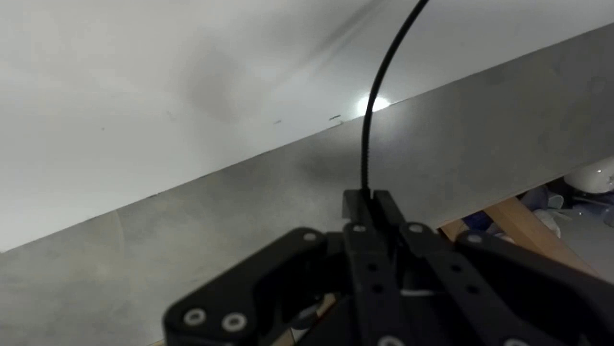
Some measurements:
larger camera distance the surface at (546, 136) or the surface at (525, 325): surface at (546, 136)
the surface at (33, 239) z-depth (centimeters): 19
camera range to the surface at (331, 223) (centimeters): 27
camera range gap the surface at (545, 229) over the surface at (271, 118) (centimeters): 19
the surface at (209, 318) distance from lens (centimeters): 8
